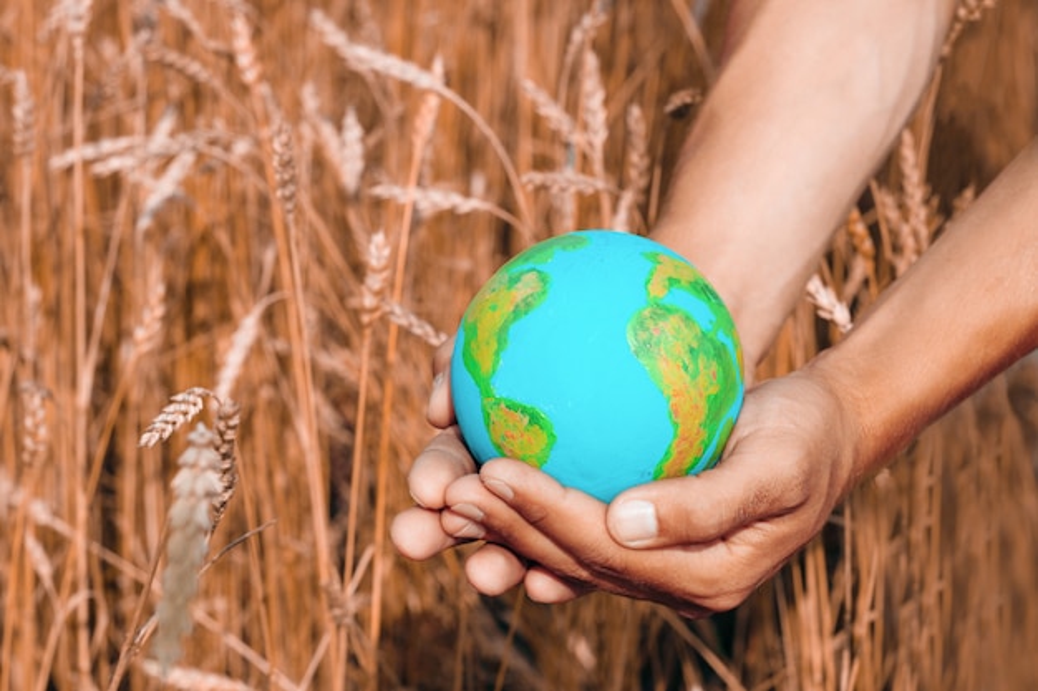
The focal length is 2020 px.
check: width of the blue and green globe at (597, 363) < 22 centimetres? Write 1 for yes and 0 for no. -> 1
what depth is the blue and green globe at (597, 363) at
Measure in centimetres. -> 73.1 centimetres.
